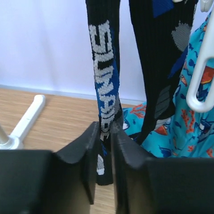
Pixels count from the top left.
distant one of the black sock @ (103, 67), the spot at pixel (167, 173) - the black sock @ (103, 67)
range to the spot at pixel (81, 148) - 8.8 cm
the spot at pixel (158, 8) distance to camera - 14.5 cm
the spot at pixel (78, 145) z distance from camera - 9.3 cm
lens-to-spot at pixel (61, 79) distance - 57.4 cm
the spot at pixel (57, 84) vs the spot at pixel (122, 162) farther - the spot at pixel (57, 84)
